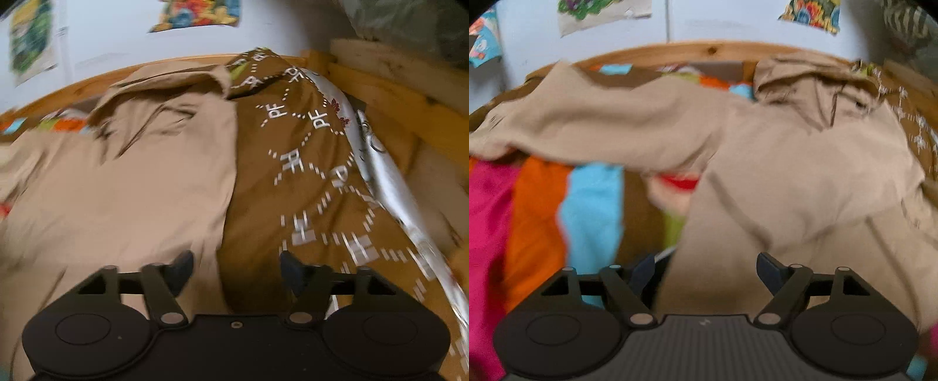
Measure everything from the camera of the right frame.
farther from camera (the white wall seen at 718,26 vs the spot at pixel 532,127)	white wall seen at 718,26
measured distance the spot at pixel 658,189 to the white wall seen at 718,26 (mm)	528
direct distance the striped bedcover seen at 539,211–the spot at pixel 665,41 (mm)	561
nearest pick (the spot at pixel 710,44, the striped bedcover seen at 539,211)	striped bedcover seen at 539,211
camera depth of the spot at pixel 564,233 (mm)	169
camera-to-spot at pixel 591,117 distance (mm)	261
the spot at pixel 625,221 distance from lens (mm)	225
